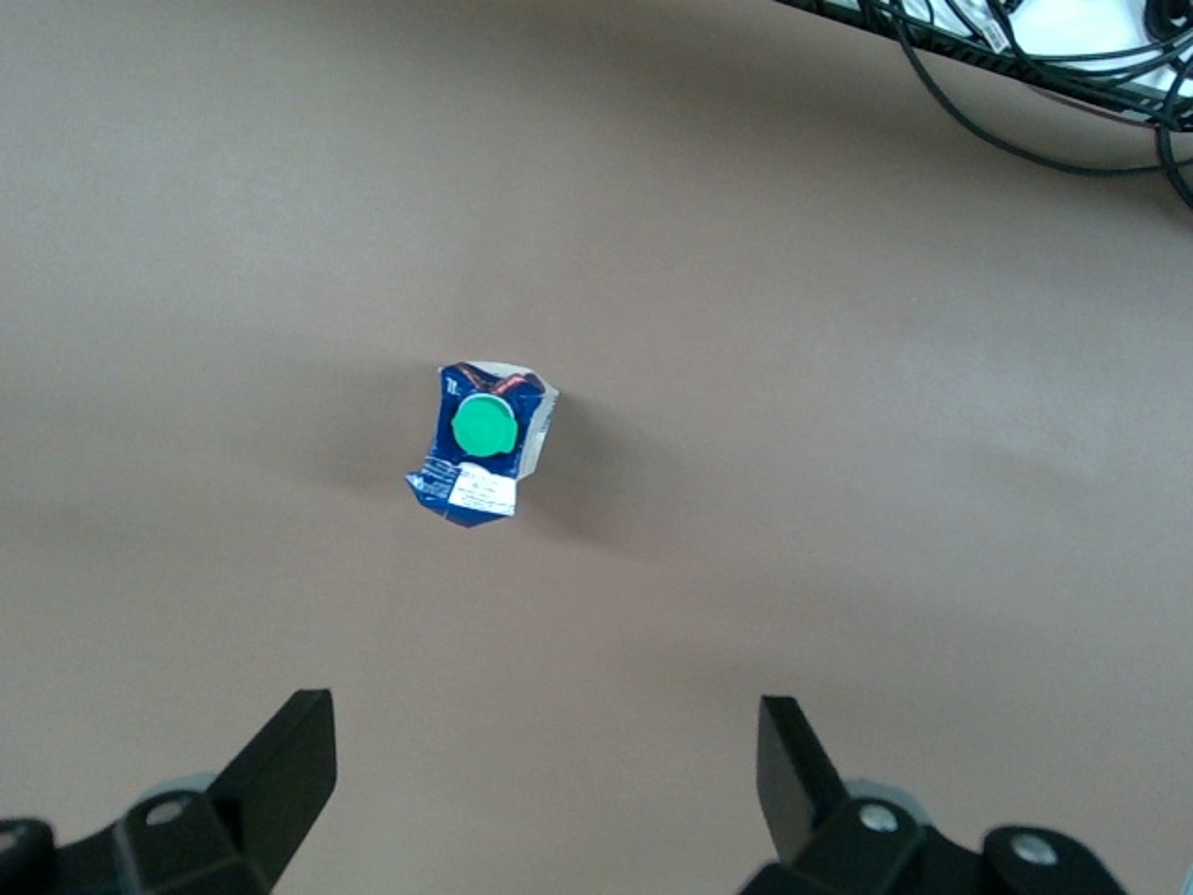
To fit around the green cap, the fingers should spread 36 mm.
